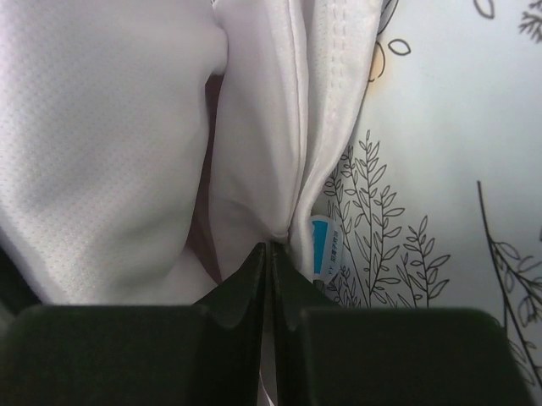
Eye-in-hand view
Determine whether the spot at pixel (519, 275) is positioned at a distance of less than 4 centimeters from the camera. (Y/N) N.
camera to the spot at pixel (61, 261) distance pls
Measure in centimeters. 8.4 centimeters, roughly.
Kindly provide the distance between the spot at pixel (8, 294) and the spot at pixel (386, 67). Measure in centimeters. Best guess: 9.8 centimeters.
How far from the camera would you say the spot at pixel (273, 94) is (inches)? I'd say 4.8 inches.
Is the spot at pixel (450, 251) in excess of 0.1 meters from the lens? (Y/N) N.
